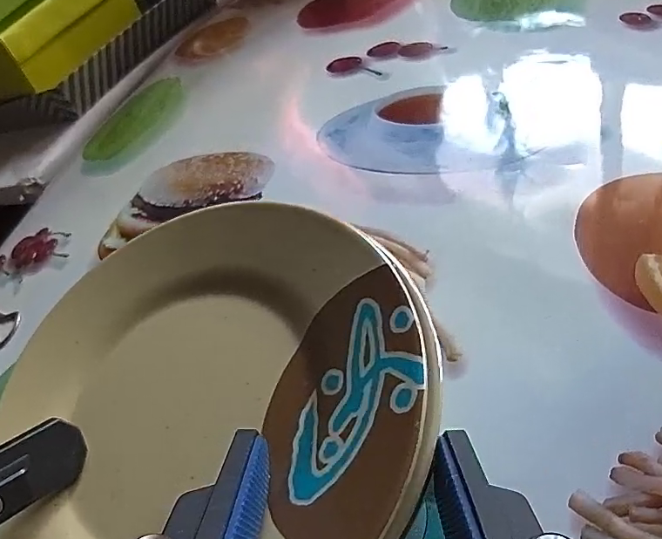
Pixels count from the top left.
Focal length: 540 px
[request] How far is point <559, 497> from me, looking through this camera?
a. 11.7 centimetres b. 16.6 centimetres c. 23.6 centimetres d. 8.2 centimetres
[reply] a
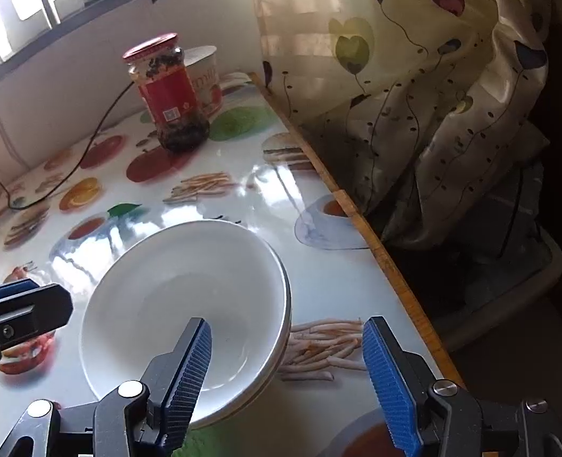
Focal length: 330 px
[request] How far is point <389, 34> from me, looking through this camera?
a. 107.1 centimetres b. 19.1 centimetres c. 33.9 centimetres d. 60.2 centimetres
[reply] c
